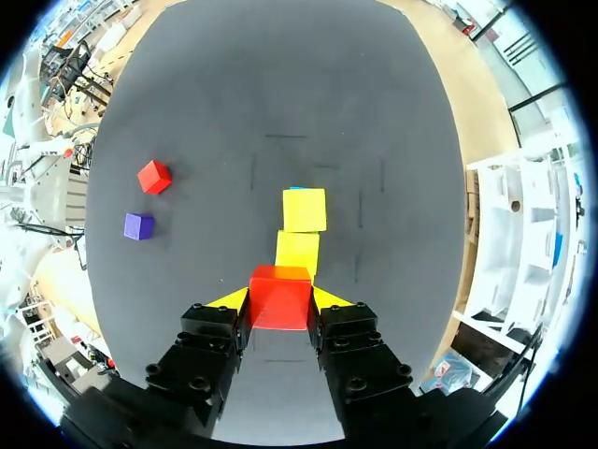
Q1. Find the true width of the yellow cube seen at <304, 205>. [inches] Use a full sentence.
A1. The width across the yellow cube seen at <304, 205> works out to 1.2 inches.

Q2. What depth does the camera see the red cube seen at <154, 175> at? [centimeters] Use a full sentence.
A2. Relative to the camera, the red cube seen at <154, 175> sits at a depth of 19.6 centimeters.

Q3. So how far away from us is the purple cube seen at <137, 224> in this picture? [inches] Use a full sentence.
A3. The distance between the lens and the purple cube seen at <137, 224> is 7.6 inches.

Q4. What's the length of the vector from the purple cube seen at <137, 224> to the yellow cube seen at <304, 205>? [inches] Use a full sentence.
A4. The distance of the purple cube seen at <137, 224> from the yellow cube seen at <304, 205> is about 8.0 inches.

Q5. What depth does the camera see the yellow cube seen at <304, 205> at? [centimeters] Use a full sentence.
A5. The yellow cube seen at <304, 205> lies at roughly 13.9 centimeters from the camera.

